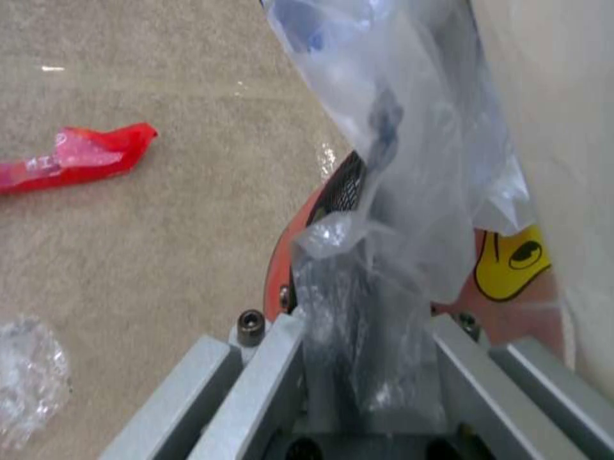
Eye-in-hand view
Query: depth from camera for the surface at (34,231)
(in millimetres) Just the number.
Result: 392
Query: What depth would a depth sensor at the camera report for the surface at (213,76)? (in millimetres) Just the number.
Result: 578
Query: Need depth of the red wrapper at pixel (77,157) from the camera. (in millimetres) Just the number.
Result: 412
Query: the depth at the surface at (169,24)? (in millimetres) Just the number.
Result: 586
Query: Which is the far one, the surface at (176,107) or the surface at (108,198)?
Result: surface at (176,107)
Query: Measure the straight-line distance from the red wrapper at pixel (77,157) to the surface at (169,24). (in millimetres) Just the number.
Result: 282
Query: What depth would a depth sensor at the camera report for the surface at (86,76)? (in millimetres) Just the number.
Result: 490
Query: Camera distance of the surface at (153,262)? (in millimetres) Just the number.
Result: 431
